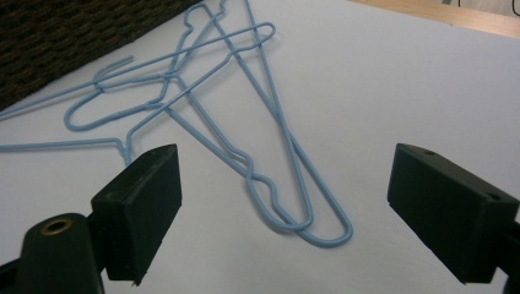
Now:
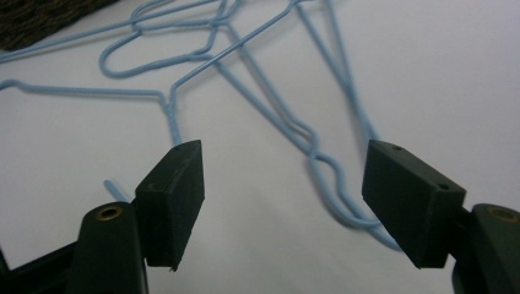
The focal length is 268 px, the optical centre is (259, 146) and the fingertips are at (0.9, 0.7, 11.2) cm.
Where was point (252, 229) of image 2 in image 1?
[199, 246]
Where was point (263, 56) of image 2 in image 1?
[208, 100]
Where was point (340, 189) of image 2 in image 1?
[274, 202]
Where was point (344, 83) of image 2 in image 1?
[274, 114]
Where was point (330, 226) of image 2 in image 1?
[265, 234]
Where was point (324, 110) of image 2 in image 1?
[259, 138]
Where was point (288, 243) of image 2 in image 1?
[230, 253]
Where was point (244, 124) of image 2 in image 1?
[191, 157]
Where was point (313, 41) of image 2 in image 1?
[250, 82]
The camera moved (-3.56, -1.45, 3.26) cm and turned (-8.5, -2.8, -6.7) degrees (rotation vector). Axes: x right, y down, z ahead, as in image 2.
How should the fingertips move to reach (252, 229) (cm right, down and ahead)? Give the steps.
In image 1: (199, 246)
Lens distortion: small
With the camera's turn undone = (199, 246) rotated by (8.5, 2.8, 6.7) degrees = (206, 196)
Parallax in x = 206 - 252 = -46 px
Pixels from centre = 206 - 259 = -53 px
Depth = (focal length * move right - pixels from centre * move ahead) / parallax = (268 * (-3.56) - (-53) * 3.26) / (-46) = (-954.08 - (-172.78)) / (-46) = -781.3 / (-46) = 17.0 cm
Right of the camera = (x - centre x) * depth / focal length = (252 - 259) * 17.0 / 268 = -0.4 cm
Down from the camera = (y - centre y) * depth / focal length = (229 - 146) * 17.0 / 268 = 5.3 cm
Offset = (right, down, depth) - fingertips = (-0.4, 5.3, 17.0) - (0.9, 0.7, 11.2) = (-1.3, 4.6, 5.8) cm
If I closed now, would that point be between the fingertips? no
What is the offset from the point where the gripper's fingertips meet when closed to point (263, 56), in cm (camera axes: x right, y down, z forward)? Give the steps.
In image 1: (208, 100)
Lens distortion: small
With the camera's turn undone = (208, 100) rotated by (8.5, 2.8, 6.7) degrees = (228, 53)
Parallax in x = 228 - 263 = -35 px
Pixels from centre = 228 - 259 = -31 px
Depth = (focal length * move right - pixels from centre * move ahead) / parallax = (268 * (-3.56) - (-31) * 3.26) / (-35) = (-954.08 - (-101.06)) / (-35) = -853.02 / (-35) = 24.4 cm
Right of the camera = (x - centre x) * depth / focal length = (263 - 259) * 24.4 / 268 = 0.4 cm
Down from the camera = (y - centre y) * depth / focal length = (56 - 146) * 24.4 / 268 = -8.2 cm
Offset = (right, down, depth) - fingertips = (0.4, -8.2, 24.4) - (0.9, 0.7, 11.2) = (-0.5, -8.9, 13.2) cm
If I closed now, would that point be between the fingertips? no
